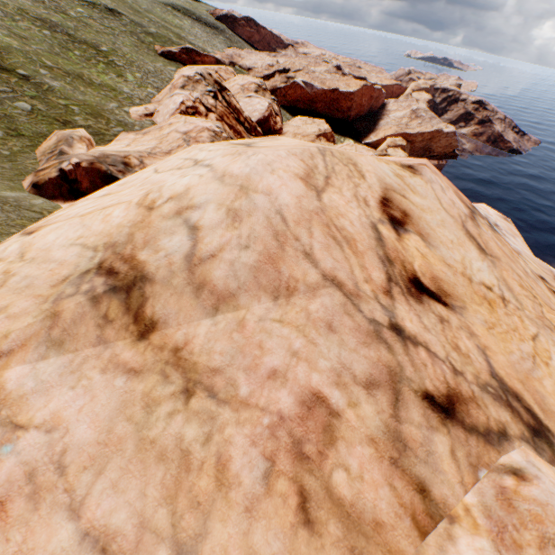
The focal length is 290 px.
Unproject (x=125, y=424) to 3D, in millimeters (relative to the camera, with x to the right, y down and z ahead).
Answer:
(-1472, 1428, 2760)

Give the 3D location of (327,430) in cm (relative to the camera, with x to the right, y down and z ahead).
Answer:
(49, 152, 285)

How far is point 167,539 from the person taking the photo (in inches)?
88.8

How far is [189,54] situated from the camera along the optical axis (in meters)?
59.3

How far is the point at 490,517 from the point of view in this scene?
2.62m

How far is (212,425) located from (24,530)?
1.60 m

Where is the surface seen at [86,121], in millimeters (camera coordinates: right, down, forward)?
(-20141, -16497, 30359)

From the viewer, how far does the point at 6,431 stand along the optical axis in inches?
107

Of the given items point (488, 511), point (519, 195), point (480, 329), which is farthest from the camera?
point (519, 195)

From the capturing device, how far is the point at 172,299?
11.5ft

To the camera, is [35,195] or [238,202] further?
[35,195]

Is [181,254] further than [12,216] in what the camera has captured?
No

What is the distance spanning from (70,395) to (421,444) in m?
3.64

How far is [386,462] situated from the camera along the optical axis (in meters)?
2.81

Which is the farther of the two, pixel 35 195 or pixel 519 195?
pixel 519 195

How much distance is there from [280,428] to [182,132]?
32167 mm

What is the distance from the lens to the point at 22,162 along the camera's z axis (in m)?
22.5

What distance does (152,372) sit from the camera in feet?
10.1

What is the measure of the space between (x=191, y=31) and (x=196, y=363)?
98504 mm

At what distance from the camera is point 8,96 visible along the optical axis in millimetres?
26875

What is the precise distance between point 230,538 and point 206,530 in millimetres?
199

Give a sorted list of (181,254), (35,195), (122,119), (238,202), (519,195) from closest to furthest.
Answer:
(181,254) → (238,202) → (35,195) → (122,119) → (519,195)

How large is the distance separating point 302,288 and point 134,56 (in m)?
63.5
